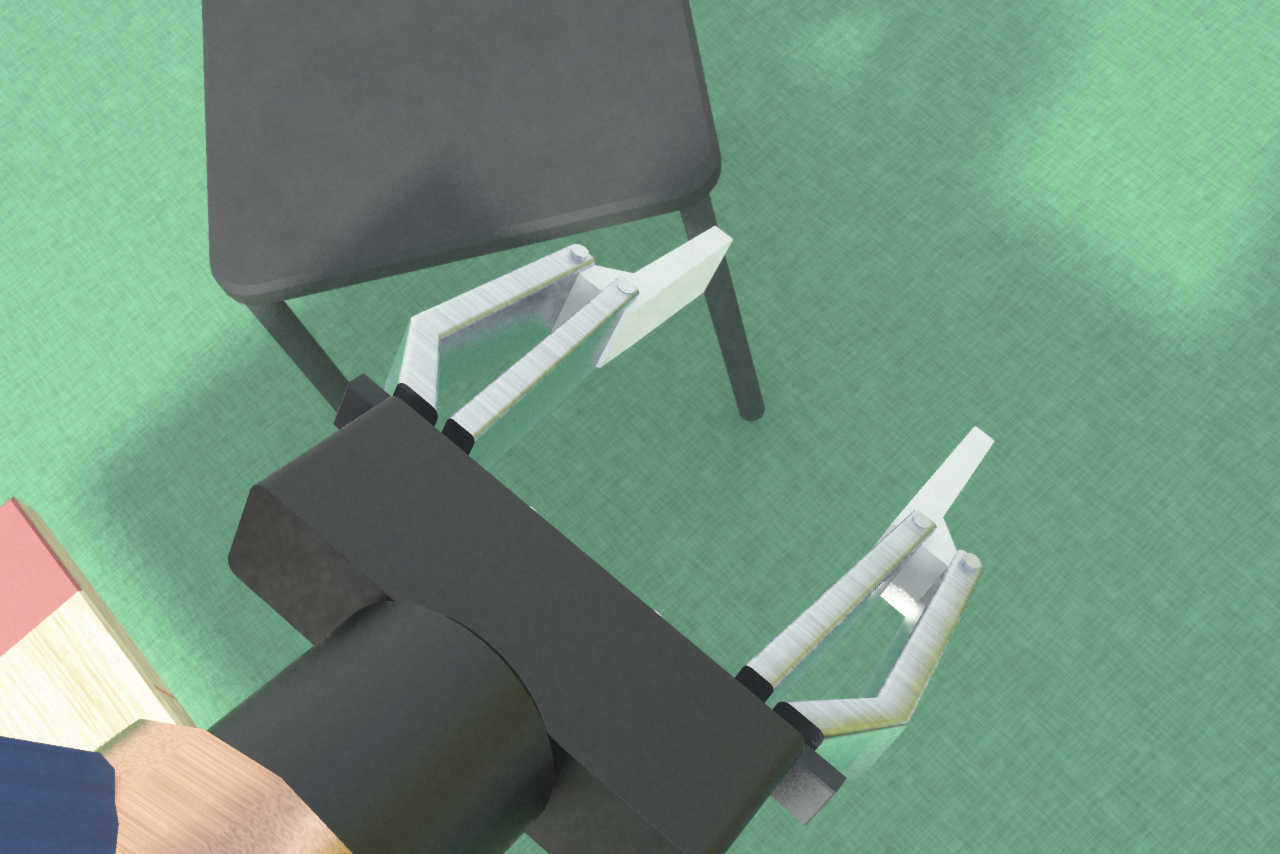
Input: Of the surface at (34, 799) and the surface at (435, 11), which has the smaller depth?
Output: The surface at (34, 799)
Input: Of the surface at (859, 198) and the surface at (534, 851), which has the smaller depth?
Output: The surface at (534, 851)
Input: Of the surface at (524, 517) and the surface at (550, 109), which has the smaller depth?
Output: The surface at (524, 517)
Input: How far is the surface at (34, 799) to the surface at (435, 11) (m)? Roughly is fine.
Output: 1.2 metres
Input: So how far is the surface at (859, 198) from the surface at (550, 109) (m)? Roughly is fine.
Output: 0.5 metres
